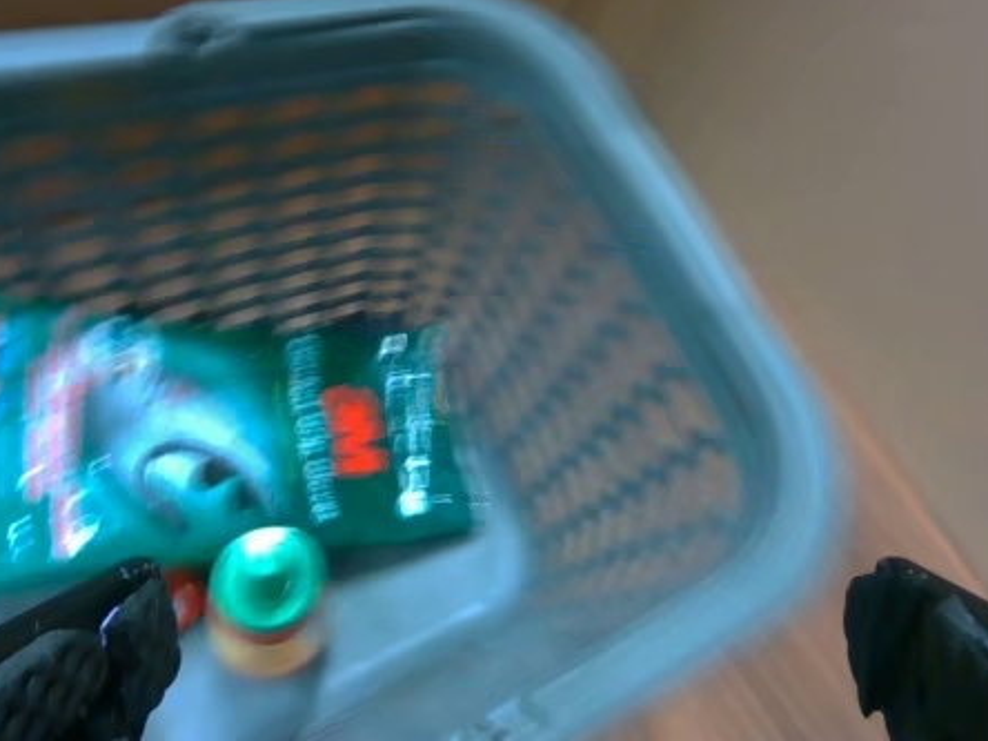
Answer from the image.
A lid slides in horizontally and hides the green-lidded jar only after hiding the green packet near <103, 439>. From which side of the image does it enter: left or right?

Left.

Which is horizontally closer to the right edge of the image, the green packet near <103, 439> or the green-lidded jar?

The green-lidded jar.

Scanning this photo from bottom to top, which of the green packet near <103, 439> or the green-lidded jar do you reach last?

The green packet.

